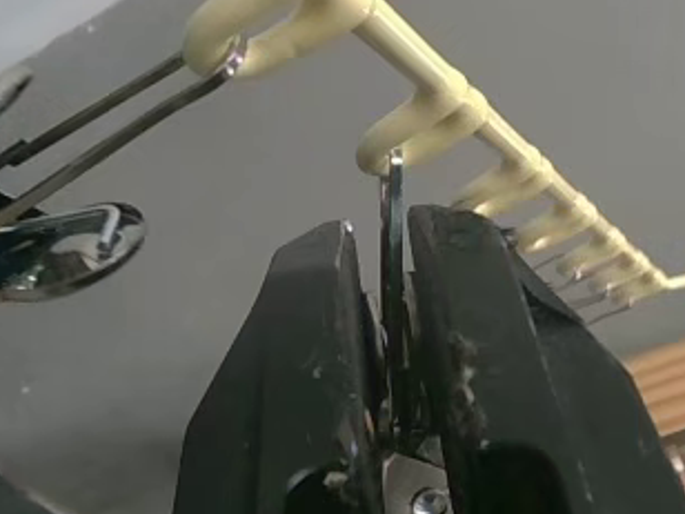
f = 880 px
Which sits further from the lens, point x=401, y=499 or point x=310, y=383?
point x=401, y=499
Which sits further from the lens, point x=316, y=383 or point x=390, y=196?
point x=390, y=196
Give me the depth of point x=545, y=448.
about 0.065 meters
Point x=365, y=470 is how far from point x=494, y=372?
about 0.012 meters
